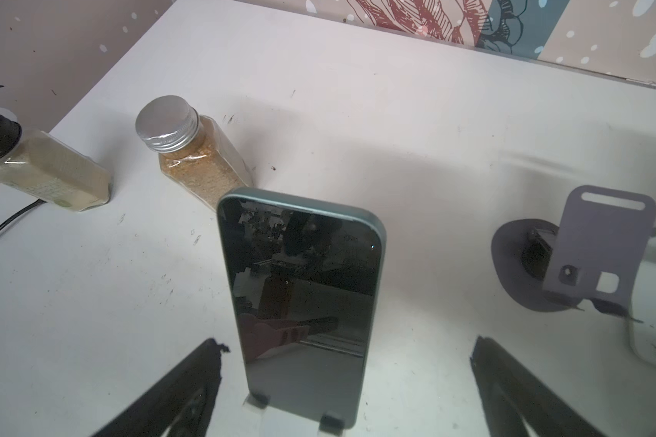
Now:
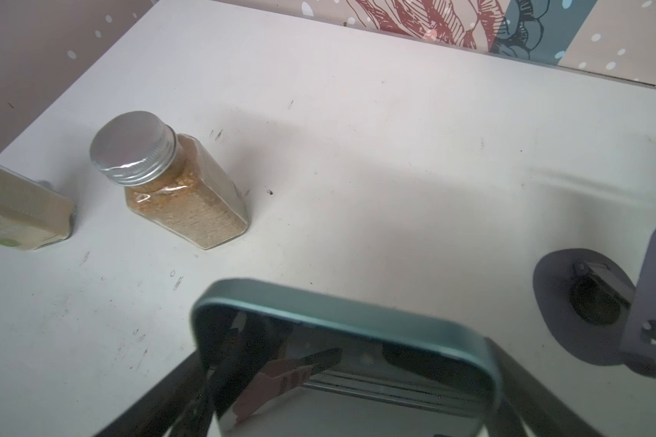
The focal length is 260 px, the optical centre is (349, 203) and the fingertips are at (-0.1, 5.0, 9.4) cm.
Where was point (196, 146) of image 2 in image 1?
[213, 125]
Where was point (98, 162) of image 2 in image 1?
[141, 133]
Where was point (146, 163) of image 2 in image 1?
[177, 134]
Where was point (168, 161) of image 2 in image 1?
[193, 135]
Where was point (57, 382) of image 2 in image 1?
[105, 312]
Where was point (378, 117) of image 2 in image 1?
[370, 105]
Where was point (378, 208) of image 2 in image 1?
[365, 183]
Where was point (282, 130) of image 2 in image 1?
[285, 115]
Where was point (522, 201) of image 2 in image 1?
[490, 178]
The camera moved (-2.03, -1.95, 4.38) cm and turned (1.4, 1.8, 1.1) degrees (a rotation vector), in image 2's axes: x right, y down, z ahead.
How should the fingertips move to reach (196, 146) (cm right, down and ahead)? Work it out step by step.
Match in image 1: (213, 125)
Lens distortion: small, but non-square pixels can throw off triangulation
Depth by eye ≈ 18.6 cm
Right of the camera ≈ -11.0 cm
Down from the camera ≈ -3.8 cm
From the fingertips = (right, down, depth) - fingertips = (-11.0, -3.8, 18.6) - (-0.1, 5.0, 9.4) = (-10.9, -8.8, 9.2) cm
Between the fingers? no
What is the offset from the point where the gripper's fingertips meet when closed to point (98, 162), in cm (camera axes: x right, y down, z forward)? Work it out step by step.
Match in image 1: (141, 133)
Lens distortion: small
With the camera's turn undone = (141, 133) rotated by (-1.4, -1.8, -1.1) degrees = (127, 142)
Disparity in x = 127 - 98 = 29 px
Pixels from centre = 127 - 349 = -222 px
Depth = (focal length · move right - pixels from centre · move ahead) / disparity = (260 · (-2.03) - (-222) · 4.38) / 29 = (-527.8 - (-972.36)) / 29 = 444.56 / 29 = 15.3 cm
Right of the camera ≈ -14.9 cm
Down from the camera ≈ -2.3 cm
From the fingertips = (right, down, depth) - fingertips = (-14.9, -2.3, 15.3) - (-0.1, 5.0, 9.4) = (-14.8, -7.3, 5.9) cm
Between the fingers? no
